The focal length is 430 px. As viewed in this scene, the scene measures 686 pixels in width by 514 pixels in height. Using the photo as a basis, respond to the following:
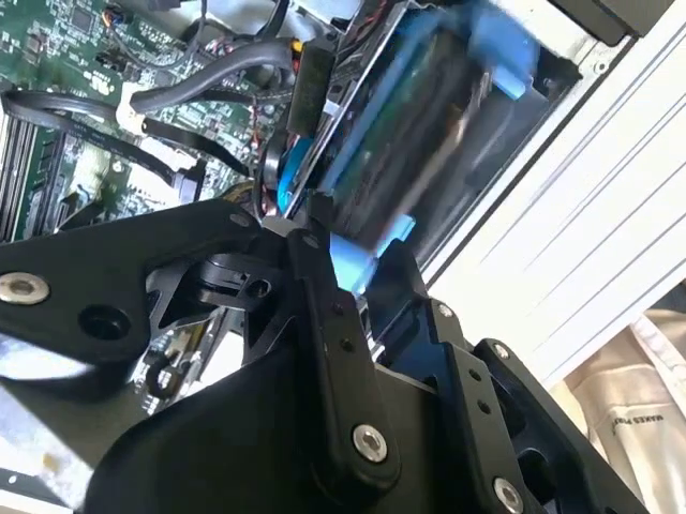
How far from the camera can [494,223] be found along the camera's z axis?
0.367 m

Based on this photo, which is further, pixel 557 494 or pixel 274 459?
pixel 557 494

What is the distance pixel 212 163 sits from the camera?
1.056 feet

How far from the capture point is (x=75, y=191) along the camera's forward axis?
33.2cm

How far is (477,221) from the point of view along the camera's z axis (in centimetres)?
18.4

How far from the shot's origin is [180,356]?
1.259 ft

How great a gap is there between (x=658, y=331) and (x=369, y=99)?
0.603 meters

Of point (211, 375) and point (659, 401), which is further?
point (659, 401)

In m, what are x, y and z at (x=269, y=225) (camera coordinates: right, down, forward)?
(-0.020, -0.008, 0.116)

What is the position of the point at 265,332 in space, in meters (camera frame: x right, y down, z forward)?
(-0.019, 0.019, 0.104)

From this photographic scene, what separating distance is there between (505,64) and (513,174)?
0.042m

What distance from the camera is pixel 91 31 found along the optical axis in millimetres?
279

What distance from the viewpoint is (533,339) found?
0.432m

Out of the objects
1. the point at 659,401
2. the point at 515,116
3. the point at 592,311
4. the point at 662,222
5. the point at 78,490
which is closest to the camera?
the point at 78,490

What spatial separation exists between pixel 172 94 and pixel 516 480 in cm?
13.0

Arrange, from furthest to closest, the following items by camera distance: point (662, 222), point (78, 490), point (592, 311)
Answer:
point (592, 311) > point (662, 222) > point (78, 490)

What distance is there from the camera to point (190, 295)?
0.098 metres

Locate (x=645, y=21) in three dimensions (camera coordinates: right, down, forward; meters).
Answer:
(0.101, -0.078, 0.140)

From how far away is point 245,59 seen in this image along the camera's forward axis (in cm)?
11.1

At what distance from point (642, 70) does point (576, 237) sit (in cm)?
13.6

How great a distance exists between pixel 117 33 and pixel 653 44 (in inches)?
14.45

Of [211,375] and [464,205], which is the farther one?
[211,375]

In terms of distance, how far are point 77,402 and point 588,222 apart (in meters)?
0.396
